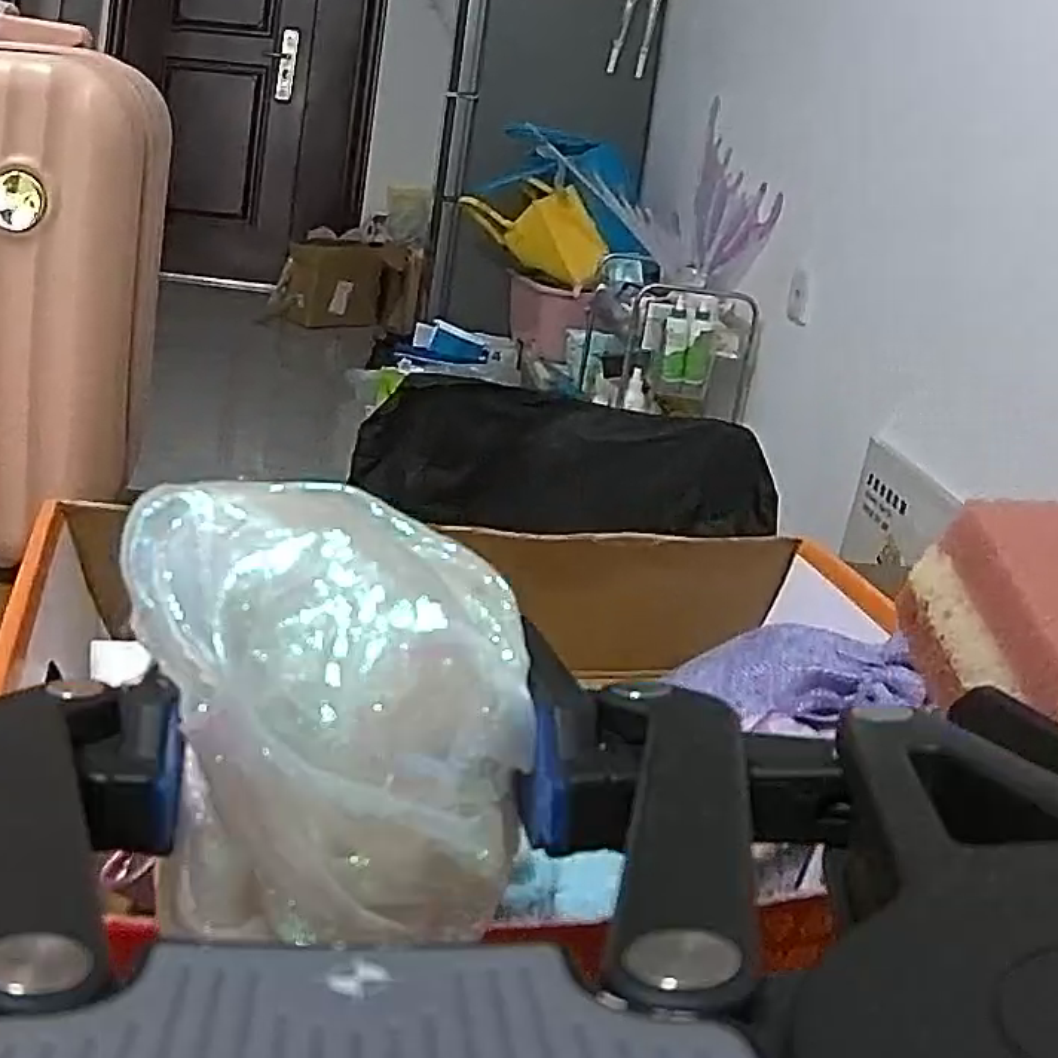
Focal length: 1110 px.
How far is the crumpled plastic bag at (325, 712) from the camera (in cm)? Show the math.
Physical span ≈ 3.6 cm
Edge pixels: (181, 715), (532, 709)
Span in the image = √((532 − 181)² + (715 − 709)²) = 351 px
Depth = focal length × physical span / span in the image = 1110 × 3.6 / 351 = 11.4 cm
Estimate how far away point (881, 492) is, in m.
1.45
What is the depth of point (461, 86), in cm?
297.6
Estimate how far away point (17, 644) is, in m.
0.31
